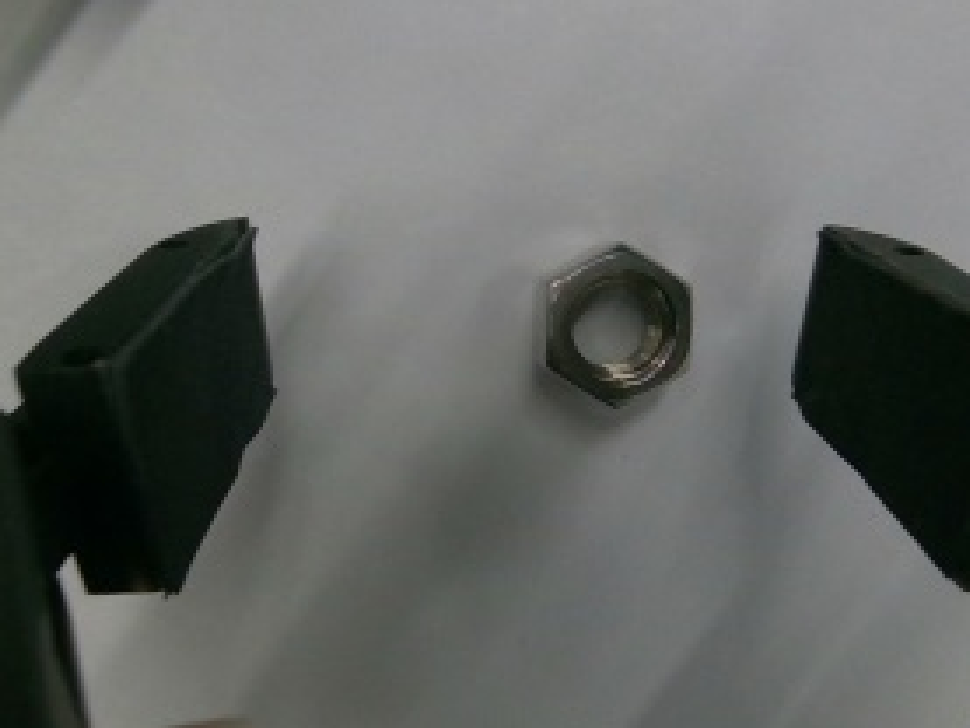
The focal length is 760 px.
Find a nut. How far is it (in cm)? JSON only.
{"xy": [618, 271], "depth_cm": 10.4}
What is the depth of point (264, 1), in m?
0.110
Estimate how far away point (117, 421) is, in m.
0.066
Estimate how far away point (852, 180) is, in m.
0.118
